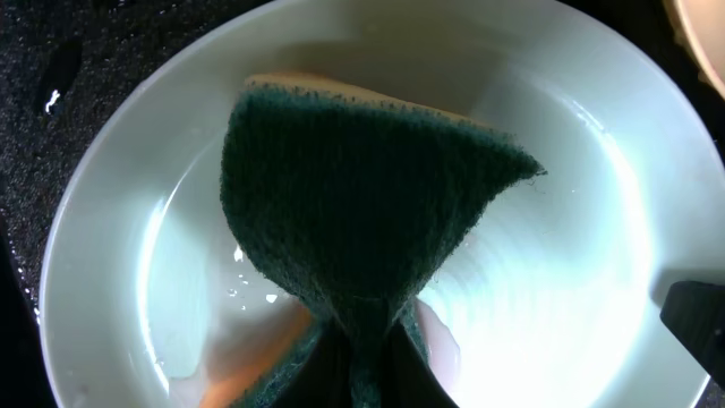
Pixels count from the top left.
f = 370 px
Q: Say whether pixel column 551, row 235 is located less than 27 cm from the camera that shot this. (Y/N)
A: Y
Q: What distance separates pixel column 181, row 340 from pixel column 551, row 235? A rough figure will do.
A: 12 cm
Q: Compute the depth of pixel column 181, row 340 in camera coordinates. A rough figure will do.
A: 11 cm
Q: whether pixel column 602, row 314 is farther from the viewer than pixel column 219, row 60
(Y/N)
A: Y
Q: How far does the camera sit from pixel column 187, row 294? A rough figure will do.
A: 11 cm
Q: Estimate the real-world distance between pixel column 196, row 363 and pixel column 219, row 60. A rough figure will do.
A: 9 cm
Q: Distance of pixel column 196, row 363 from the lens? A rough figure will do.
A: 12 cm
Q: In this photo, does pixel column 116, row 179 lie less than 5 cm from the point the shot was taken from? (Y/N)
A: N
